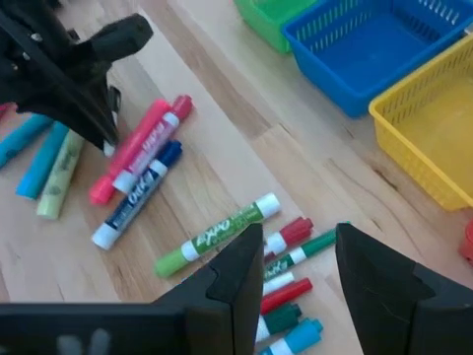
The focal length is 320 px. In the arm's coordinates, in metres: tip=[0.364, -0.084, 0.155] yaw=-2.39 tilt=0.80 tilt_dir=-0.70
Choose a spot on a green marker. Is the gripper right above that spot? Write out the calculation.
Green marker: at (264, 207)
Going straight down, the gripper lands at: (305, 287)
Error right in the picture ≈ -0.033 m
Error up in the picture ≈ 0.065 m
Picture right, in the arm's axes = (cos(yaw), sin(yaw)) = (cos(-2.39), sin(-2.39)) = (-0.731, -0.683)
Picture up, in the arm's axes = (-sin(yaw), cos(yaw)) = (0.683, -0.731)
Move = error right · picture right + error up · picture up = -0.033 · (-0.731, -0.683) + 0.065 · (0.683, -0.731) = (0.069, -0.025) m
Goal = tip + move = (0.364, -0.084) + (0.069, -0.025) = (0.433, -0.109) m
Distance to move = √(0.069² + (-0.025)²) = 0.073 m
Lined up (within 0.02 m)? 0.073 ≥ 0.02, so no
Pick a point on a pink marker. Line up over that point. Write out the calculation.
Pink marker: at (101, 192)
Going straight down, the gripper lands at: (305, 287)
Error right in the picture ≈ -0.192 m
Error up in the picture ≈ 0.086 m
Picture right, in the arm's axes = (cos(yaw), sin(yaw)) = (cos(-2.39), sin(-2.39)) = (-0.731, -0.683)
Picture up, in the arm's axes = (-sin(yaw), cos(yaw)) = (0.683, -0.731)
Move = error right · picture right + error up · picture up = -0.192 · (-0.731, -0.683) + 0.086 · (0.683, -0.731) = (0.199, 0.068) m
Goal = tip + move = (0.364, -0.084) + (0.199, 0.068) = (0.563, -0.016) m
Distance to move = √(0.199² + 0.068²) = 0.210 m
Already lined up (within 0.02 m)? 0.210 ≥ 0.02, so no
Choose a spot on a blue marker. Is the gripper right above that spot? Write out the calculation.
Blue marker: at (106, 235)
Going straight down, the gripper lands at: (305, 287)
Error right in the picture ≈ -0.174 m
Error up in the picture ≈ 0.044 m
Picture right, in the arm's axes = (cos(yaw), sin(yaw)) = (cos(-2.39), sin(-2.39)) = (-0.731, -0.683)
Picture up, in the arm's axes = (-sin(yaw), cos(yaw)) = (0.683, -0.731)
Move = error right · picture right + error up · picture up = -0.174 · (-0.731, -0.683) + 0.044 · (0.683, -0.731) = (0.157, 0.087) m
Goal = tip + move = (0.364, -0.084) + (0.157, 0.087) = (0.521, 0.003) m
Distance to move = √(0.157² + 0.087²) = 0.179 m
Lined up (within 0.02 m)? 0.179 ≥ 0.02, so no
